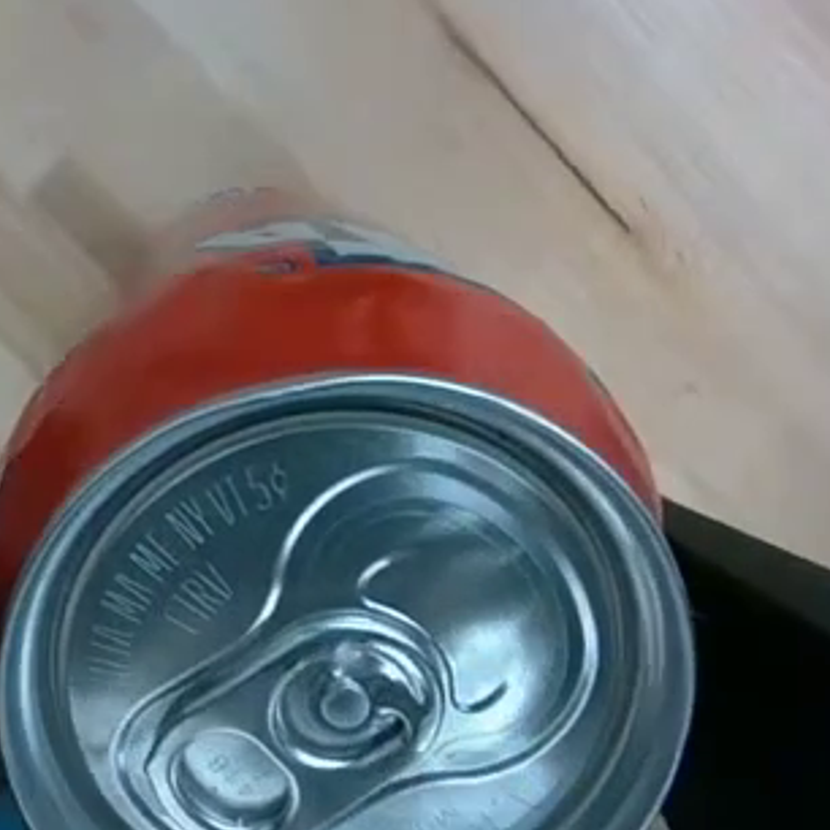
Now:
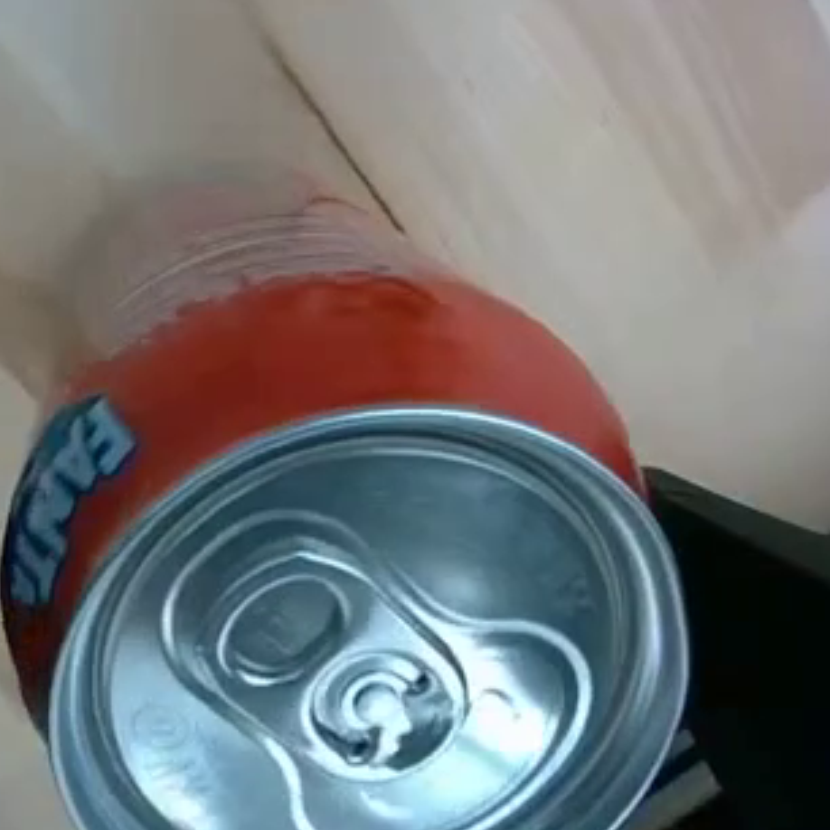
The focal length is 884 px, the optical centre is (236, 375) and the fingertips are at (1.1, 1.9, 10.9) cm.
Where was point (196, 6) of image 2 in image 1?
out of view
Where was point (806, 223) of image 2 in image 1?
out of view
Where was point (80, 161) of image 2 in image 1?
[265, 155]
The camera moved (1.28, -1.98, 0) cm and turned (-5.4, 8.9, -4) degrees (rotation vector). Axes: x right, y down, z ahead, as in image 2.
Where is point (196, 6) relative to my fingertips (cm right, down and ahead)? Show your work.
Match in image 1: out of view, so can't triangulate
Estimated depth: about 16.8 cm
Right of the camera = (x - centre x) * depth / focal length = (196 - 236) * 16.8 / 884 = -0.8 cm
Down from the camera = (y - centre y) * depth / focal length = (6 - 375) * 16.8 / 884 = -7.0 cm
Offset = (right, down, depth) - fingertips = (-0.8, -7.0, 16.8) - (1.1, 1.9, 10.9) = (-1.9, -8.9, 5.9) cm
Would the fingertips close on that exact spot? no
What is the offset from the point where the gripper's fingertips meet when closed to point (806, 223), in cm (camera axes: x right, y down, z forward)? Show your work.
Match in image 1: out of view, so can't triangulate
Estimated depth: about 19.7 cm
Right of the camera: about 12.9 cm
Down from the camera: about -3.4 cm
Offset = (right, down, depth) - fingertips = (12.9, -3.4, 19.7) - (1.1, 1.9, 10.9) = (11.8, -5.3, 8.8) cm
Would the fingertips close on that exact spot? no
